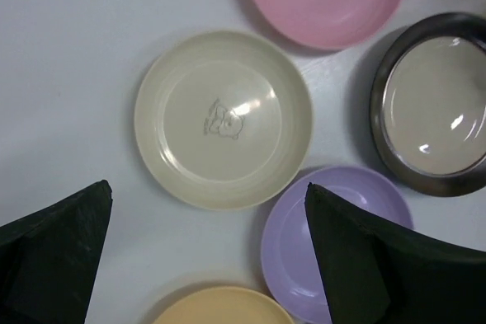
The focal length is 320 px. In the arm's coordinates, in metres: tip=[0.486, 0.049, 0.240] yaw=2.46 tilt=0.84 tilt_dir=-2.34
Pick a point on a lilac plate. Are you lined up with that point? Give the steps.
Lilac plate: pixel (290, 270)
Spot straight below the gripper: (198, 161)
Offset right in the picture ≈ 0.112 m
Offset up in the picture ≈ -0.137 m
Picture right, in the arm's axes = (cos(yaw), sin(yaw)) = (cos(2.46), sin(2.46)) = (-0.777, 0.630)
Picture up, in the arm's axes = (-sin(yaw), cos(yaw)) = (-0.630, -0.777)
Move = offset right × picture right + offset up × picture up = 0.112 × (-0.777, 0.630) + (-0.137) × (-0.630, -0.777) = (-0.001, 0.177) m
Target = tip + move = (0.486, 0.049) + (-0.001, 0.177) = (0.485, 0.226) m
Length of the move = √((-0.001)² + 0.177²) = 0.177 m
Lined up (within 0.02 m)? 0.177 ≥ 0.02, so no
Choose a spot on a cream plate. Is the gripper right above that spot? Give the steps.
Cream plate: pixel (223, 115)
Spot straight below the gripper: (198, 161)
Offset right in the picture ≈ 0.028 m
Offset up in the picture ≈ 0.053 m
Picture right, in the arm's axes = (cos(yaw), sin(yaw)) = (cos(2.46), sin(2.46)) = (-0.777, 0.630)
Picture up, in the arm's axes = (-sin(yaw), cos(yaw)) = (-0.630, -0.777)
Move = offset right × picture right + offset up × picture up = 0.028 × (-0.777, 0.630) + 0.053 × (-0.630, -0.777) = (-0.055, -0.024) m
Target = tip + move = (0.486, 0.049) + (-0.055, -0.024) = (0.431, 0.025) m
Length of the move = √((-0.055)² + (-0.024)²) = 0.060 m
Lined up (within 0.02 m)? 0.060 ≥ 0.02, so no
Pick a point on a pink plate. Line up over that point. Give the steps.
Pink plate: pixel (327, 0)
Spot straight below the gripper: (198, 161)
Offset right in the picture ≈ 0.152 m
Offset up in the picture ≈ 0.189 m
Picture right, in the arm's axes = (cos(yaw), sin(yaw)) = (cos(2.46), sin(2.46)) = (-0.777, 0.630)
Picture up, in the arm's axes = (-sin(yaw), cos(yaw)) = (-0.630, -0.777)
Move = offset right × picture right + offset up × picture up = 0.152 × (-0.777, 0.630) + 0.189 × (-0.630, -0.777) = (-0.237, -0.051) m
Target = tip + move = (0.486, 0.049) + (-0.237, -0.051) = (0.249, -0.002) m
Length of the move = √((-0.237)² + (-0.051)²) = 0.242 m
Lined up already (within 0.02 m)? 0.242 ≥ 0.02, so no
